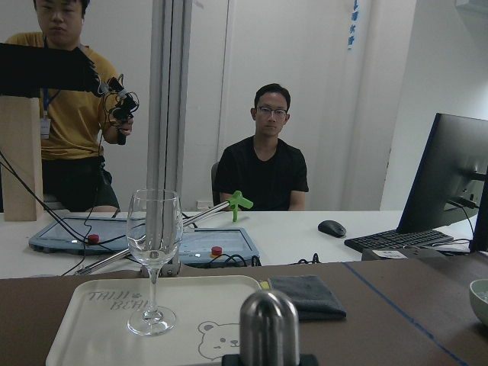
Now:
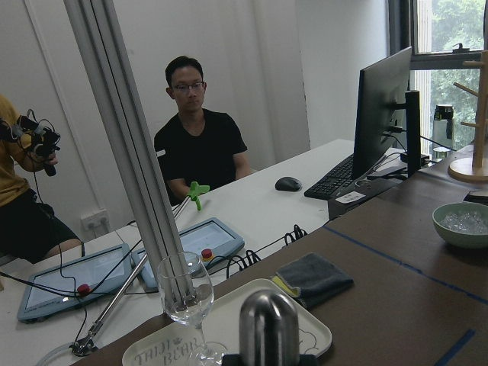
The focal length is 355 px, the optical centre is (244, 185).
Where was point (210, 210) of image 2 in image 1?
[244, 225]
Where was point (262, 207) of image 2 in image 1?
[295, 238]
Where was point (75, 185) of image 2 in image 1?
[144, 176]
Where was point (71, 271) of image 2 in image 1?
[93, 223]
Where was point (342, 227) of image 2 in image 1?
[363, 269]
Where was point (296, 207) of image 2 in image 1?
[330, 250]
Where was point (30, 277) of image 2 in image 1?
[60, 216]
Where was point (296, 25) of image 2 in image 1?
[400, 92]
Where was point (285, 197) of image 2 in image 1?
[323, 239]
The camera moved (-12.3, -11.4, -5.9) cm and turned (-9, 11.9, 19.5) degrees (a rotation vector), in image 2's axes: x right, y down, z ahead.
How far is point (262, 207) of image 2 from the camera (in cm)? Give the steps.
Same point in image 1: (295, 238)
Lens distortion: small
Corrected for the turn = (295, 238) rotated by (9, -11.9, -19.5) degrees = (227, 175)
Parallax in x = 227 - 262 = -35 px
Pixels from centre = 227 - 244 = -17 px
Depth = (focal length * move right - pixels from centre * move ahead) / parallax = (355 * (-12.3) - (-17) * (-5.9)) / (-35) = (-4366.5 - 100.3) / (-35) = -4466.8 / (-35) = 127.6 cm
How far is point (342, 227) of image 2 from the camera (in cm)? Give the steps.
Same point in image 1: (363, 269)
Lens distortion: small
Corrected for the turn = (363, 269) rotated by (9, -11.9, -19.5) degrees = (296, 181)
Parallax in x = 296 - 342 = -46 px
Pixels from centre = 296 - 244 = 52 px
Depth = (focal length * move right - pixels from centre * move ahead) / parallax = (355 * (-12.3) - 52 * (-5.9)) / (-46) = (-4366.5 - (-306.8)) / (-46) = -4059.7 / (-46) = 88.3 cm
